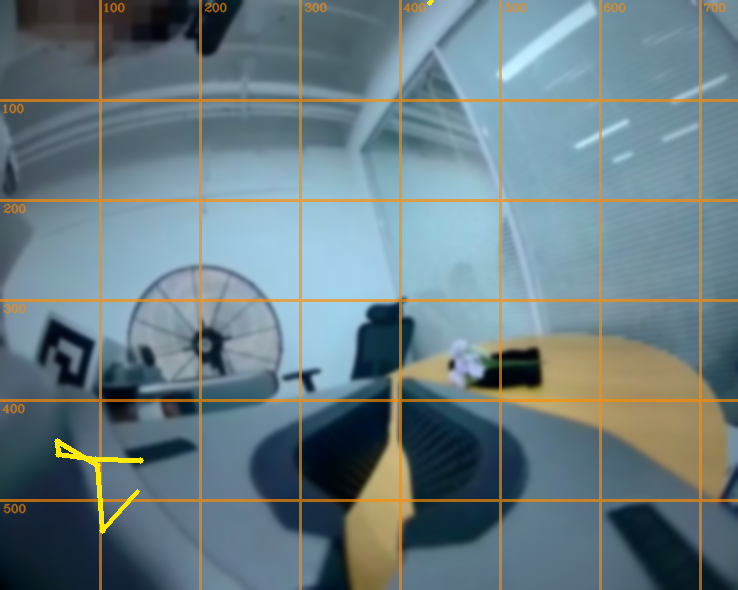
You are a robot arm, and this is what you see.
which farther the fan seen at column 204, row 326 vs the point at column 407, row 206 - the point at column 407, row 206
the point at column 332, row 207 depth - 1.87 m
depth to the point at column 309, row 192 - 1.83 m
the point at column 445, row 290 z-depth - 1.31 m
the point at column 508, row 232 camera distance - 0.84 m
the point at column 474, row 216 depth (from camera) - 0.99 m
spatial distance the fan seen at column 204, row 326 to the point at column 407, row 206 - 1.43 m
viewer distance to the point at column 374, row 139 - 1.62 m
